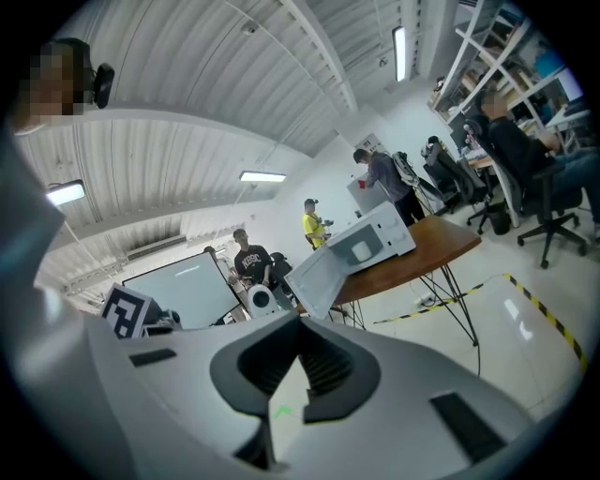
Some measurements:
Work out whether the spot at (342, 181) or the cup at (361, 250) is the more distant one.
The spot at (342, 181).
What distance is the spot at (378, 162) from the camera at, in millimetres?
1390 mm.
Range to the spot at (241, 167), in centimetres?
241.6 cm.
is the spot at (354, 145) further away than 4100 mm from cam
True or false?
False.
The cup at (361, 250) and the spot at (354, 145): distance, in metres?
2.891 m.
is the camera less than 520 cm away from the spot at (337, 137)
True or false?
True.
